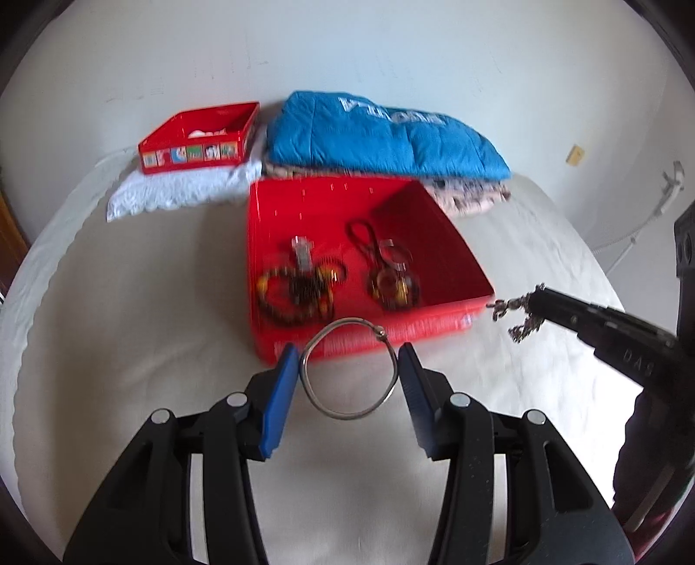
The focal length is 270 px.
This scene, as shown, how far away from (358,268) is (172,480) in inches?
12.22

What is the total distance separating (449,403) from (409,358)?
0.104 ft

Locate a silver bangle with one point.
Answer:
(350, 368)

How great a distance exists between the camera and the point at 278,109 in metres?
0.55

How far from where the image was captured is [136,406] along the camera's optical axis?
0.18 meters

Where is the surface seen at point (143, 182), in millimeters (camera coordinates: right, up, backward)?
(-376, 189, -353)

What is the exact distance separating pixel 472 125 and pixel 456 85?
0.457 ft

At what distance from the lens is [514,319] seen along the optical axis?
328mm

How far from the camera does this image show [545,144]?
0.65m

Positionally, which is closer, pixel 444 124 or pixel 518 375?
pixel 518 375

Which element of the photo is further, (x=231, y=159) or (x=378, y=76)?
(x=378, y=76)

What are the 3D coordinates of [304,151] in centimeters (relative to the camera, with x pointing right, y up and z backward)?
(-7.2, 21.7, -38.7)

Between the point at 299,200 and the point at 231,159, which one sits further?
the point at 231,159

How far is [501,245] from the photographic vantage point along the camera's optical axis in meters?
0.43

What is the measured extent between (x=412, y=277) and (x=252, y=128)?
45.0 centimetres

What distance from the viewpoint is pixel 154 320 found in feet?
0.80

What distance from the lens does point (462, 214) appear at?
1.455 ft

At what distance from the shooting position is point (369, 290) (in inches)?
12.62
